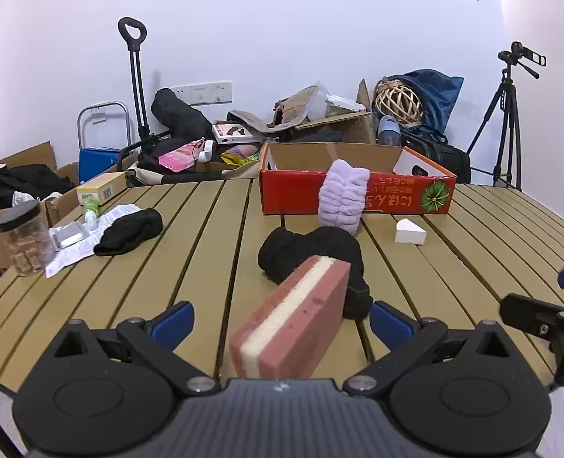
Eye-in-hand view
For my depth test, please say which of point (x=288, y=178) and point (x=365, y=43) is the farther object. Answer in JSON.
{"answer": "point (x=365, y=43)"}
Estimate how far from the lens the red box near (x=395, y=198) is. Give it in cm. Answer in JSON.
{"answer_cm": 41.6}
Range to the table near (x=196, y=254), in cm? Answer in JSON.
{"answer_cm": 33.6}
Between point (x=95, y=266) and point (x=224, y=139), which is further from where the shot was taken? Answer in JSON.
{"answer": "point (x=224, y=139)"}
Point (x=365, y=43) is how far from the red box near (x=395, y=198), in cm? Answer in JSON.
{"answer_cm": 90.6}
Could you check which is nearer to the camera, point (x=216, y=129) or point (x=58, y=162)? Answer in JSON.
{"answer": "point (x=216, y=129)"}
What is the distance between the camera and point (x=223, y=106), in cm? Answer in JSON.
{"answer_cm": 104.5}
